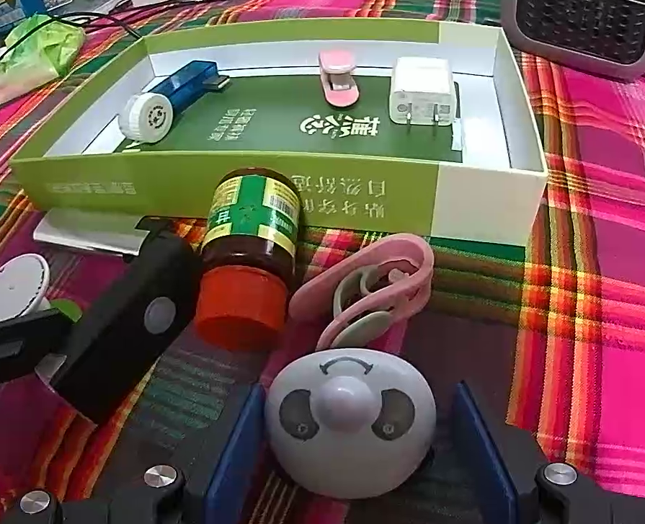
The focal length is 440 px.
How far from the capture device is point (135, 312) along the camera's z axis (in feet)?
0.418

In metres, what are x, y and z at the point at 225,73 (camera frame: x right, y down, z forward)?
(-0.066, -0.127, 0.276)

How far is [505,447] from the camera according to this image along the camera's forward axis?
8.1 cm

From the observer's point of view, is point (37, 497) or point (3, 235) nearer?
point (37, 497)

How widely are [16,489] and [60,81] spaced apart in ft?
1.191

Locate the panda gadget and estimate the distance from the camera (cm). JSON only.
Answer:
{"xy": [352, 422], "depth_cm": 10.1}

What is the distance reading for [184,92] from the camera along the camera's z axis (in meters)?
0.244

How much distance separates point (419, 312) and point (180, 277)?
0.078 metres

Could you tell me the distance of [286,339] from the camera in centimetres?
14.2

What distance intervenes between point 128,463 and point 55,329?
48 millimetres

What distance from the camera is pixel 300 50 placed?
0.846 feet

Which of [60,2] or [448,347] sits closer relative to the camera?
[448,347]

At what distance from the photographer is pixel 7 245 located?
194 millimetres

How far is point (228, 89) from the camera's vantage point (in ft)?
0.843

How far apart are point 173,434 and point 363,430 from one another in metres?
0.062

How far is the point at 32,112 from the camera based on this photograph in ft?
1.009

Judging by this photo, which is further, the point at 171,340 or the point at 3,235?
the point at 3,235

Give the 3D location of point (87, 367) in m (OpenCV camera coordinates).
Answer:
(-0.070, 0.030, 0.116)
